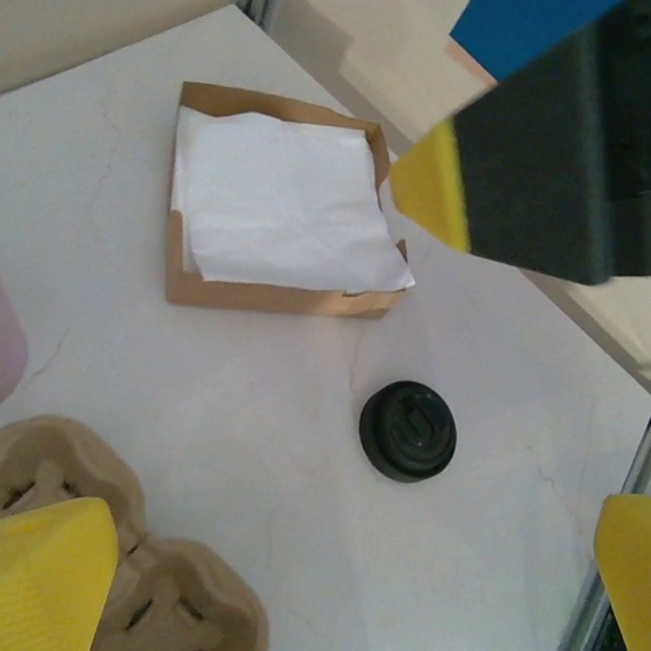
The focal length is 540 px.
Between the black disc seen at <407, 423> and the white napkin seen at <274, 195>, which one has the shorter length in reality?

the black disc

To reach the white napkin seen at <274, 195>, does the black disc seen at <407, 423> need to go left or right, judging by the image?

left

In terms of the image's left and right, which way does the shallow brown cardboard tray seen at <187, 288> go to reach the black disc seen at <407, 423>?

right

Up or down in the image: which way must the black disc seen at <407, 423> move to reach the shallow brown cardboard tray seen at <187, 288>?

up

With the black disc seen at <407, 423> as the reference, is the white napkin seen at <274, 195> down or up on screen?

up

